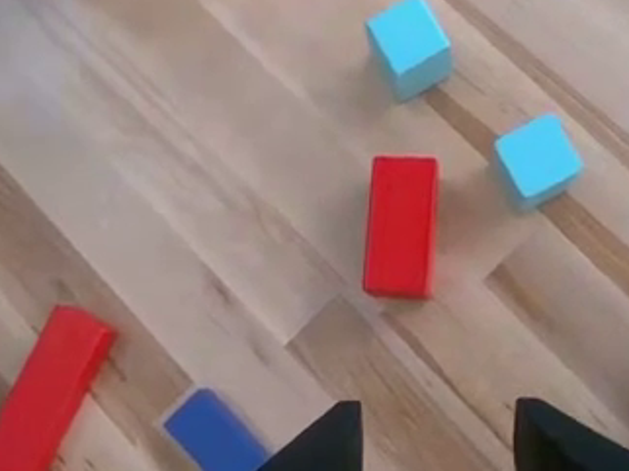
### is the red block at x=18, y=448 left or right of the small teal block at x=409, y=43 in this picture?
left

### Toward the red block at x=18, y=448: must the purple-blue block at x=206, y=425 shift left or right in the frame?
left

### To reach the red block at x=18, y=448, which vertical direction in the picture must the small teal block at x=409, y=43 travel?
down

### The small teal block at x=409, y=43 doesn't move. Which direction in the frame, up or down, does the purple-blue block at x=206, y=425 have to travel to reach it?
up

